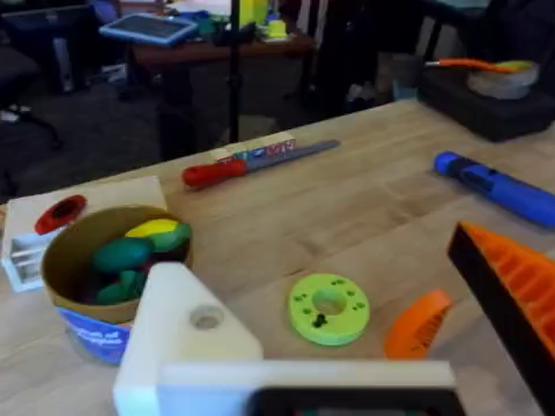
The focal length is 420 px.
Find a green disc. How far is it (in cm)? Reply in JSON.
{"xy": [328, 302], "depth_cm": 47.5}
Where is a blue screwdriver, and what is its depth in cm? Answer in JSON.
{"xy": [516, 195], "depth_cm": 60.9}
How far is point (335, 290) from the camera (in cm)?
47.2
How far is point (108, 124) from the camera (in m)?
2.68
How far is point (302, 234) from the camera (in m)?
0.58
